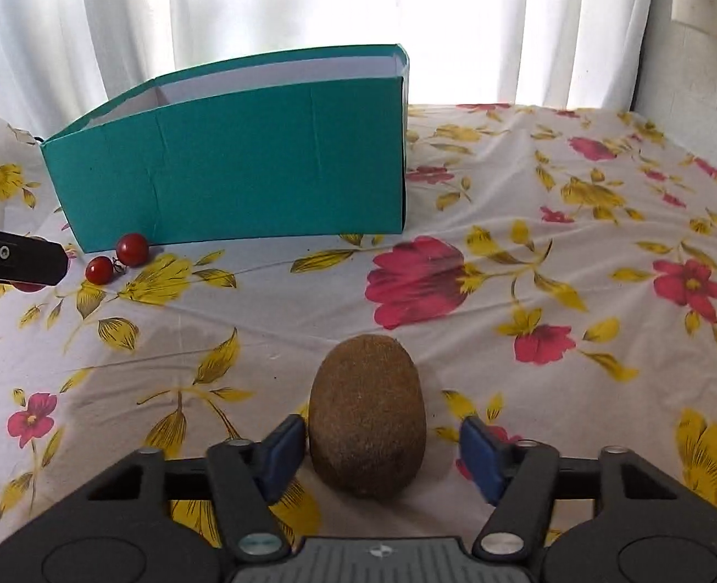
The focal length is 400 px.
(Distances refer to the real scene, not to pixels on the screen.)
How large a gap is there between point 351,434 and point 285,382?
68 millimetres

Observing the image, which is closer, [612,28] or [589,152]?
[589,152]

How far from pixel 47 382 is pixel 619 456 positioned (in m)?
0.290

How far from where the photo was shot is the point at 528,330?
209 mm

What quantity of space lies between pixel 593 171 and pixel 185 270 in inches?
15.71

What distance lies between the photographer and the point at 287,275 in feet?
0.850

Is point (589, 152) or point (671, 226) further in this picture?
point (589, 152)

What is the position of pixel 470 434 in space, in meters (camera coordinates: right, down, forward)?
(0.032, 0.041, 0.111)

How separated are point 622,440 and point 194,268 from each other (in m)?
0.282

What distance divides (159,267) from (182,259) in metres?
0.019

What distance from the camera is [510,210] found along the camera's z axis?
0.305m

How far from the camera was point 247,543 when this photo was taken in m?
0.054

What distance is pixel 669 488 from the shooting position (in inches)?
2.26

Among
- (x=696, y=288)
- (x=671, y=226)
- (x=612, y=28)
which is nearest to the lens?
(x=696, y=288)

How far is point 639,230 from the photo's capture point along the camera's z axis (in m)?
0.284

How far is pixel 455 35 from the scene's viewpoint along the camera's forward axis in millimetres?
489

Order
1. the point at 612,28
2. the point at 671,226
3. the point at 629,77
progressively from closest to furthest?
1. the point at 671,226
2. the point at 612,28
3. the point at 629,77

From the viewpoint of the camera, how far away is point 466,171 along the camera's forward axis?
36.4 centimetres

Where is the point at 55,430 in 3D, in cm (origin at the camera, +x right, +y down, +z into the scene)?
(-17.4, 7.3, 17.5)

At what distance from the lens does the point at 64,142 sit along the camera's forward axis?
0.239 metres

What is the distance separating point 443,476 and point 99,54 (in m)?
0.628

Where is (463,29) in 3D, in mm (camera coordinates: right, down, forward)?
(141, -374, 482)

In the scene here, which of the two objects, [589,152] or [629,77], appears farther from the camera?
[629,77]
